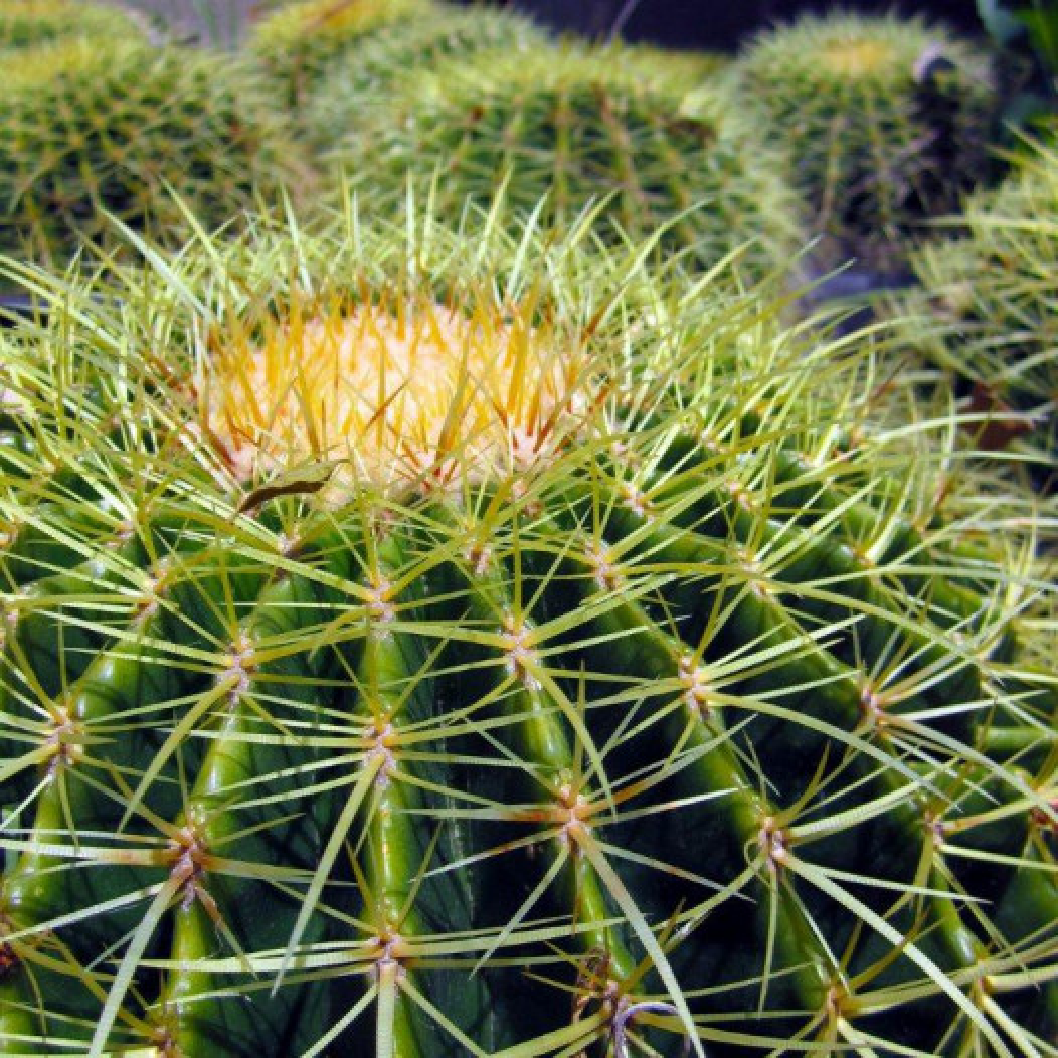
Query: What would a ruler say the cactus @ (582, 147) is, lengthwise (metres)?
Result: about 0.330 metres
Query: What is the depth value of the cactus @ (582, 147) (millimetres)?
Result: about 1434 millimetres
